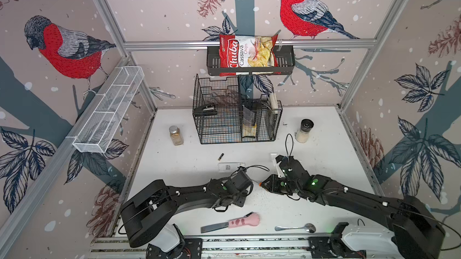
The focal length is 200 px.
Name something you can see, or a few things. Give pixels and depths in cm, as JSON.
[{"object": "black lid shaker jar", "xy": [303, 135], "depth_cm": 103.7}, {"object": "pink handled knife", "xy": [252, 219], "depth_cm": 80.1}, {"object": "brown spice jar", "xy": [175, 133], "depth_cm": 99.2}, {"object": "black wire basket", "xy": [217, 112], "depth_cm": 89.5}, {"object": "black stapler in basket", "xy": [204, 110], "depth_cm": 91.1}]
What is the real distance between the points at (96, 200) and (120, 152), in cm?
23.1
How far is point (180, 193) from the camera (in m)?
0.494
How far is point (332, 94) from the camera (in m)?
1.216
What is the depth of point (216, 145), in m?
1.058
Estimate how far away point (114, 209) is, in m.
0.891
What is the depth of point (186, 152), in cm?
103.1
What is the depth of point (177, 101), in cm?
123.2
